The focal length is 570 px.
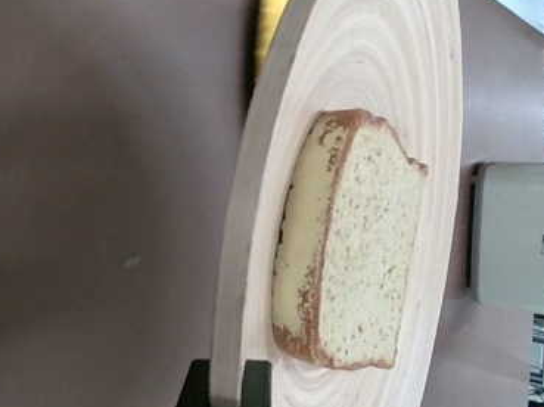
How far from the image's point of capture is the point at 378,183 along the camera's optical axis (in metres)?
0.243

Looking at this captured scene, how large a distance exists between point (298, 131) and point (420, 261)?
0.175 m

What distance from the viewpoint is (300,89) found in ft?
0.652

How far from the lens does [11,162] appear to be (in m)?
0.289

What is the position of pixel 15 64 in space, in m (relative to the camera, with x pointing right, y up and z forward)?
(-0.131, 0.071, 0.287)

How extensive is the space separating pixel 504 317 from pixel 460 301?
0.368 metres

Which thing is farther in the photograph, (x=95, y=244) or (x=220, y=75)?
(x=220, y=75)

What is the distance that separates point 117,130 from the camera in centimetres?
34.5

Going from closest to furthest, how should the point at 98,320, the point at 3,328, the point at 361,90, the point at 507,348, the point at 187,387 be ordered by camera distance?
the point at 187,387 < the point at 361,90 < the point at 3,328 < the point at 98,320 < the point at 507,348

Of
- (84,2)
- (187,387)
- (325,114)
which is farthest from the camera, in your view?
(84,2)

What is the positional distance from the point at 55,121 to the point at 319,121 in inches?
6.42

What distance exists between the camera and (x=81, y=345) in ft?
1.097

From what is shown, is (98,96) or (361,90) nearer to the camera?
(361,90)

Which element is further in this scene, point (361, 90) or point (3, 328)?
point (3, 328)

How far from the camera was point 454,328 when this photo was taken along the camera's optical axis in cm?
95.5

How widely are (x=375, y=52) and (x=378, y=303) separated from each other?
113 mm

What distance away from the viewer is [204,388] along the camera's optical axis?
5.62 inches

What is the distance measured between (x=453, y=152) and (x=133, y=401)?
259mm

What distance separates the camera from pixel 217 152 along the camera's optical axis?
1.386 ft

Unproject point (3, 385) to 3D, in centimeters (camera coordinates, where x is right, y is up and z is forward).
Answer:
(-14.0, -9.5, 29.4)

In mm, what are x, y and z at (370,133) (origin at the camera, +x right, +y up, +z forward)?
(39, 28, 228)

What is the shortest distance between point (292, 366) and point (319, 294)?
4.5 cm

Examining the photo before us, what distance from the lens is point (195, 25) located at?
39.3 centimetres
